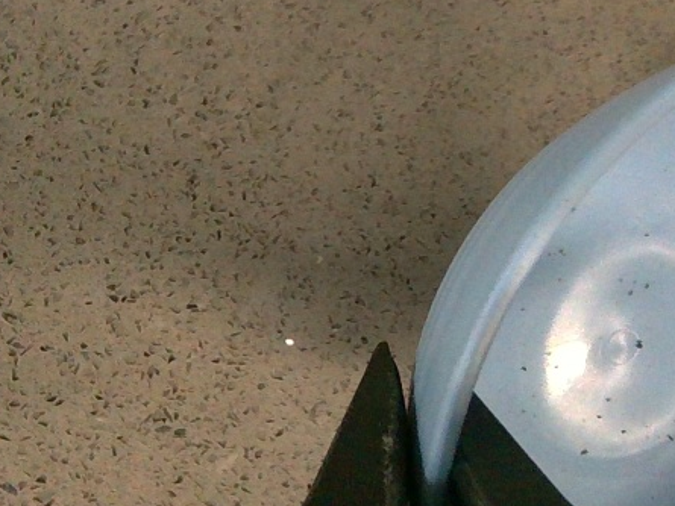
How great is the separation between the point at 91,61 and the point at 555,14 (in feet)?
0.58

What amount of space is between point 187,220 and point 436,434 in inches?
5.26

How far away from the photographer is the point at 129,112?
189 mm

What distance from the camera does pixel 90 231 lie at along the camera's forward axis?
0.18m

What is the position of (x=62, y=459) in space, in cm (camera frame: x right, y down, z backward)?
(-7.8, 5.9, -17.3)

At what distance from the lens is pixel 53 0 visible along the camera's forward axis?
186mm

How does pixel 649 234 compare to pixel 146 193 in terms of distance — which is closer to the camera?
pixel 649 234

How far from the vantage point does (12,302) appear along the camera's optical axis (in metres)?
0.17

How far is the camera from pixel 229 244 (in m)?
0.19

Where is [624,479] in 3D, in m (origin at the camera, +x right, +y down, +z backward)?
(0.069, 0.054, -0.145)

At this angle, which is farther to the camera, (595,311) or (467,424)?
(595,311)

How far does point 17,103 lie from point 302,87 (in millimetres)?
89

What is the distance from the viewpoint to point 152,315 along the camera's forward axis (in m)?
0.18

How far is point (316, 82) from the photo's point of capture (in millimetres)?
207

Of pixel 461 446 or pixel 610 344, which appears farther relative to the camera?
pixel 610 344

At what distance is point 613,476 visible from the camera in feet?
0.47

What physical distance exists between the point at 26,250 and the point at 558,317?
0.483 ft

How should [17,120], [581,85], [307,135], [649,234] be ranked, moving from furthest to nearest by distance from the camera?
[581,85]
[307,135]
[17,120]
[649,234]

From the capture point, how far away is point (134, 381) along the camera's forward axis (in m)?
0.18

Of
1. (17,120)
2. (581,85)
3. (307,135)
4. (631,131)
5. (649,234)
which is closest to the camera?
(631,131)

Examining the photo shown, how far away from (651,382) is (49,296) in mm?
164

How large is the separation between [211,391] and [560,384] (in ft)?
0.34

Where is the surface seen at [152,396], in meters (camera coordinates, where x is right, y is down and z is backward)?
(-0.055, 0.043, -0.182)
